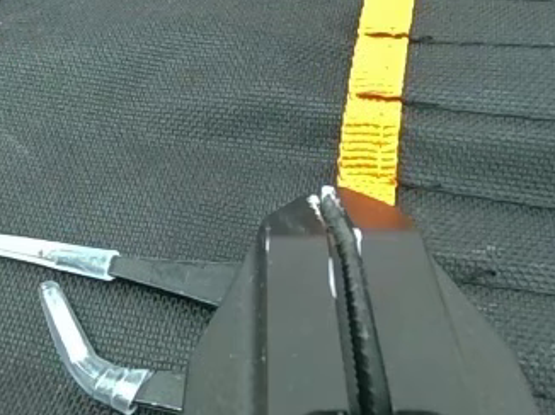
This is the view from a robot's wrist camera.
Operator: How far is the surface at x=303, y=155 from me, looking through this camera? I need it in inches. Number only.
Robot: 4.7
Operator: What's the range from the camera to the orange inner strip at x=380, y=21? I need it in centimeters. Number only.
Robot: 13.4
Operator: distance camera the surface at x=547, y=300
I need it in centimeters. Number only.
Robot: 9.9
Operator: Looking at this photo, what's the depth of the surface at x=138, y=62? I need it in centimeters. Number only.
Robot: 13.0
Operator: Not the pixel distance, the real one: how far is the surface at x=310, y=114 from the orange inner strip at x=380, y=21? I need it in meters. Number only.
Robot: 0.028
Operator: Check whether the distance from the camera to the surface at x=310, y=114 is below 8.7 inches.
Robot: yes
